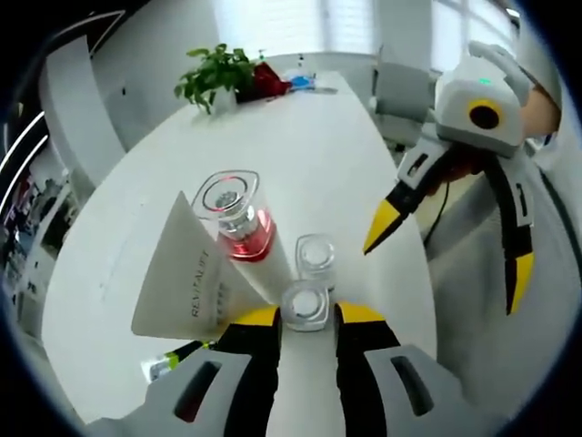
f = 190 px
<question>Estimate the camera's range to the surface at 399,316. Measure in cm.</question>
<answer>18.9cm</answer>
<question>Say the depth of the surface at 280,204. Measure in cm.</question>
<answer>32.8cm</answer>
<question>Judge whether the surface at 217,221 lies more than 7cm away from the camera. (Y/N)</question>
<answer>Y</answer>
